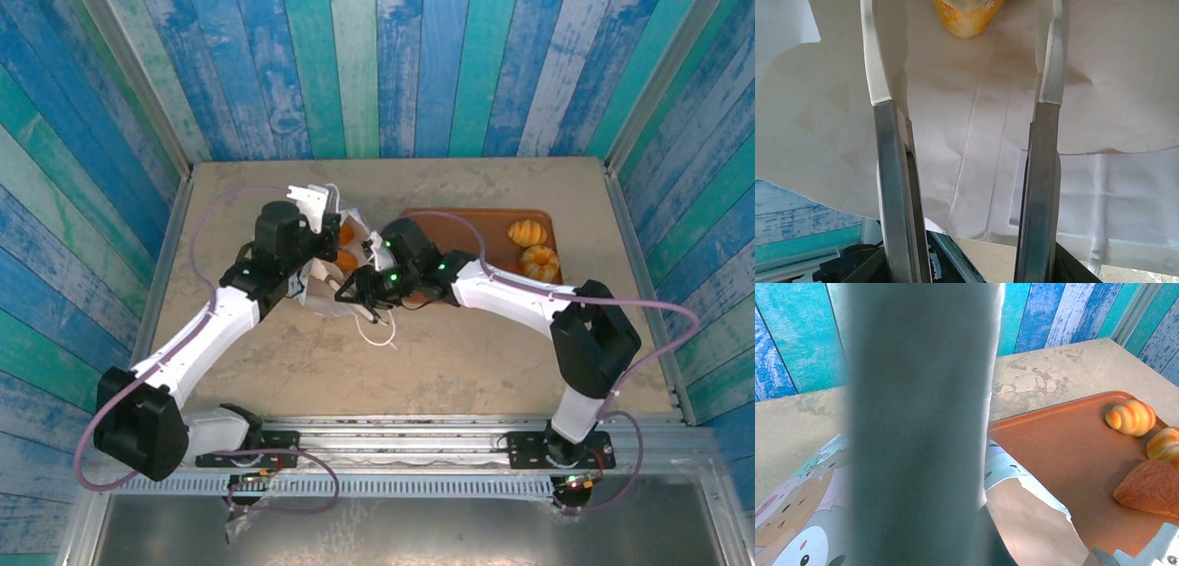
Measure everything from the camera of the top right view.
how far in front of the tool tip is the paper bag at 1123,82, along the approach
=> ~122 mm
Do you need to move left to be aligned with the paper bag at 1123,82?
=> no
